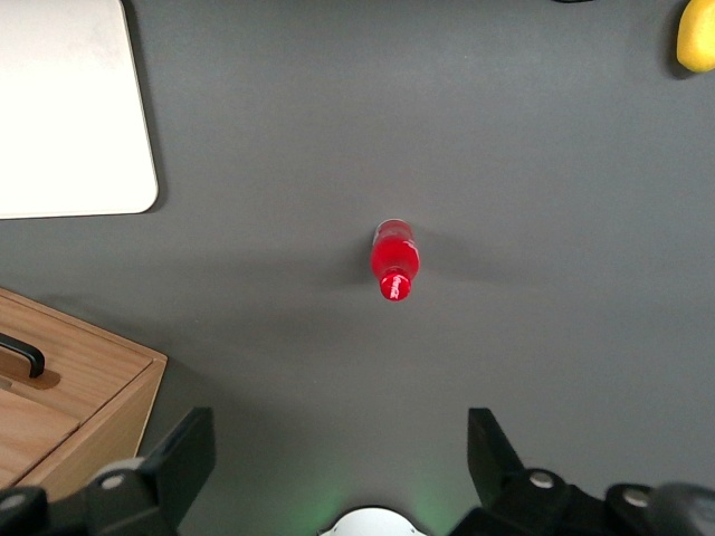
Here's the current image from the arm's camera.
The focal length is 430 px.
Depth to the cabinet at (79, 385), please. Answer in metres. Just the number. 0.519
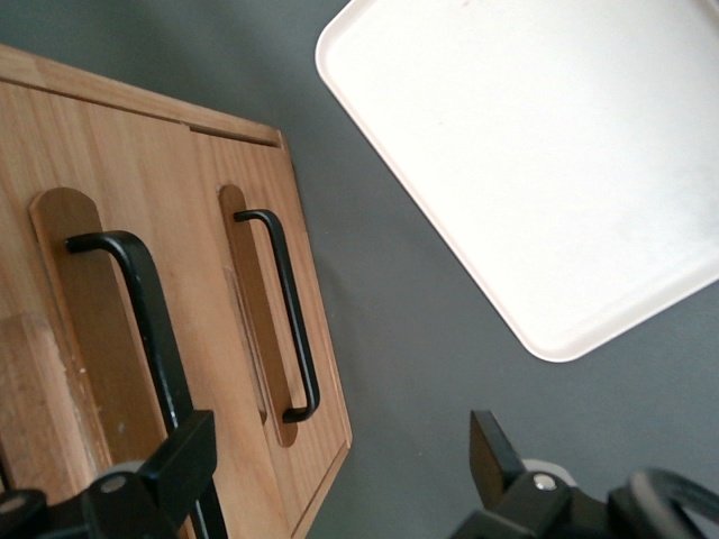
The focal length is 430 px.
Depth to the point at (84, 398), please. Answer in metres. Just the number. 0.179
